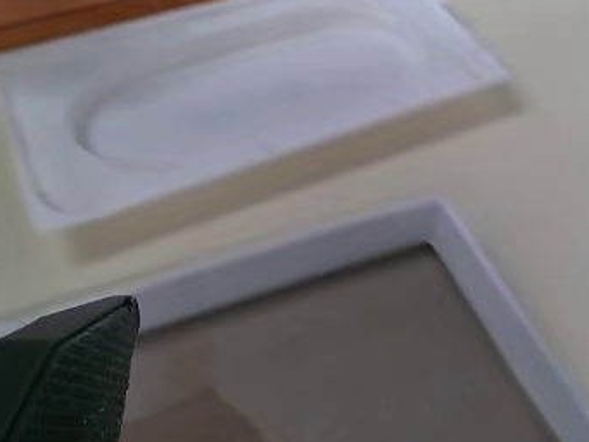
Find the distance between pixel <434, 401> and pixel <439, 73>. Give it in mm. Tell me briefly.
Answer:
approx 137 millimeters
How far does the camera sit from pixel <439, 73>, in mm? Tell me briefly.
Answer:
Close to 263 millimeters.
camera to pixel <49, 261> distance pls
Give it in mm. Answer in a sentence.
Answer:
I'd say 211 millimeters.
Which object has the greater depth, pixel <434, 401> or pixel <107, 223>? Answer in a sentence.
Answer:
I think pixel <107, 223>.
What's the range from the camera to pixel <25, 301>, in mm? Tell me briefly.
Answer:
Estimated at 201 millimeters.
